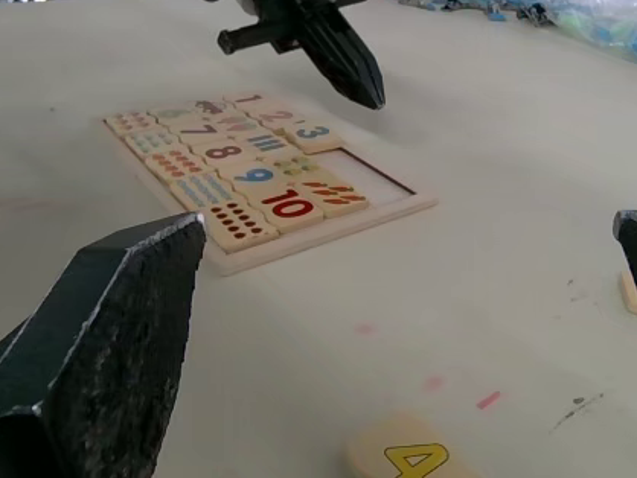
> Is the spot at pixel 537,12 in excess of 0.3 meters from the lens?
Yes.
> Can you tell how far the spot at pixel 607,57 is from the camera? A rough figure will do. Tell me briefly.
Approximately 0.61 meters.
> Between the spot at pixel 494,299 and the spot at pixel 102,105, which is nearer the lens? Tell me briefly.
The spot at pixel 494,299 is closer.
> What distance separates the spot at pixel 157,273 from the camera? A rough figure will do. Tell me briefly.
I'd estimate 0.08 meters.
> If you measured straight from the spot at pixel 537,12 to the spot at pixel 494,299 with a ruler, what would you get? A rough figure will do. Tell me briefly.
approx 0.60 meters
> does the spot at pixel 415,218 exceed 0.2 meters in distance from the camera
Yes.
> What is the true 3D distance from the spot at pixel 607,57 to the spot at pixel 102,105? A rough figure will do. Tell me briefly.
Somewhere around 0.51 meters.
